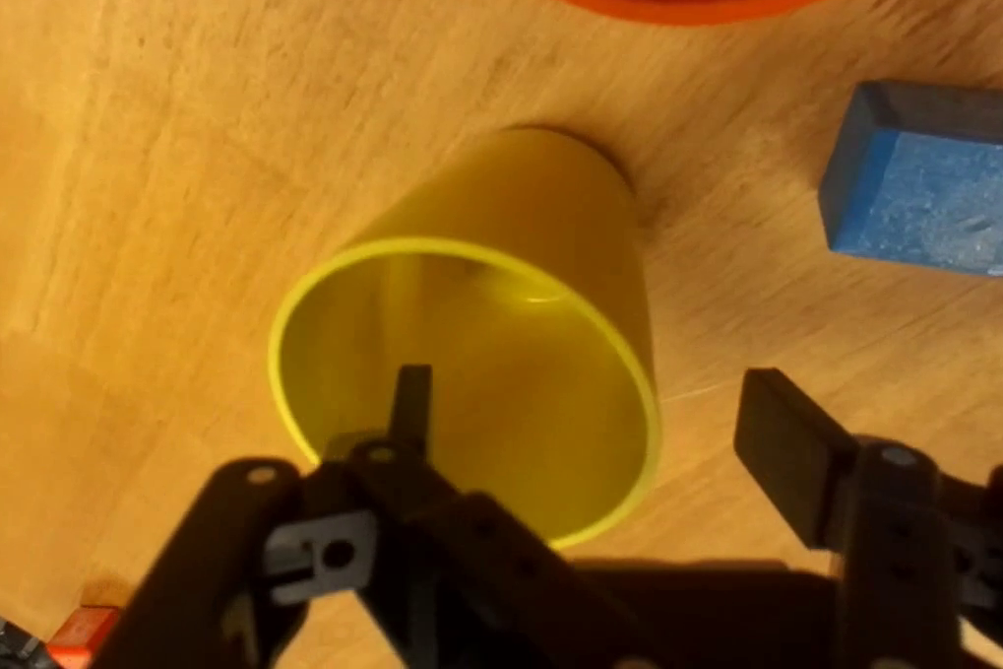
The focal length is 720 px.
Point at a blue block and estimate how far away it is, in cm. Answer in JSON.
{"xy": [951, 196], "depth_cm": 14.1}
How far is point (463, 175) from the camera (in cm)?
15.1
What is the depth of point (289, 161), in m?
0.22
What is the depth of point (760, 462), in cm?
15.4
